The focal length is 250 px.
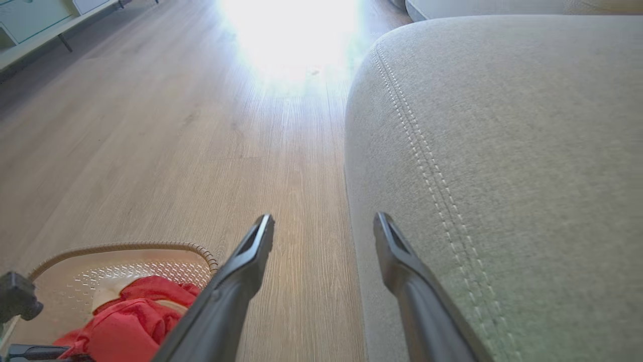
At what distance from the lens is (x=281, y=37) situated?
1278 millimetres

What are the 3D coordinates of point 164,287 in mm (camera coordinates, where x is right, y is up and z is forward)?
(-238, -162, 371)

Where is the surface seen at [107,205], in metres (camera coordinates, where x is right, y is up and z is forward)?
(-0.541, -0.063, 0.615)

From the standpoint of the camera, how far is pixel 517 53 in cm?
18.9

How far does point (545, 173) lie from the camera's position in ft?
0.391

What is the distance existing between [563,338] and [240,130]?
801 millimetres

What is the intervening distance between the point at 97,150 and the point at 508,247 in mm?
1049

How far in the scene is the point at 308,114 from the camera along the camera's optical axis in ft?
2.646

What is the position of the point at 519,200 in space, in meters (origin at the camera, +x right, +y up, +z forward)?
(0.093, -0.009, 0.116)

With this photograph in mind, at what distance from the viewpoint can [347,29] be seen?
127.9 centimetres

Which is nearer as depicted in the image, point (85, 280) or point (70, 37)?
point (85, 280)

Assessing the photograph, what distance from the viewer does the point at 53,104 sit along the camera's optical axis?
101.5 centimetres

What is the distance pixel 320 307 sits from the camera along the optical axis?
417 millimetres

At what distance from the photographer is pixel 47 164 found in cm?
74.9

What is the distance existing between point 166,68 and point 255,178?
3.015 feet

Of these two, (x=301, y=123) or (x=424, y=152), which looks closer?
(x=424, y=152)

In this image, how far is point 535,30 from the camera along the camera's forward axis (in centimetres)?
21.1

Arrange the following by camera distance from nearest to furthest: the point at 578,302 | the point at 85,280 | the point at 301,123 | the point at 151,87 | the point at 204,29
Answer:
the point at 578,302, the point at 85,280, the point at 301,123, the point at 151,87, the point at 204,29

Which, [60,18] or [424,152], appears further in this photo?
[60,18]

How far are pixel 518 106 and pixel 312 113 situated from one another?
0.697 m

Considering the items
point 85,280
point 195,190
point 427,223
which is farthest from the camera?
point 195,190

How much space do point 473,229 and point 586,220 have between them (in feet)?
0.143

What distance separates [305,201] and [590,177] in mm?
490
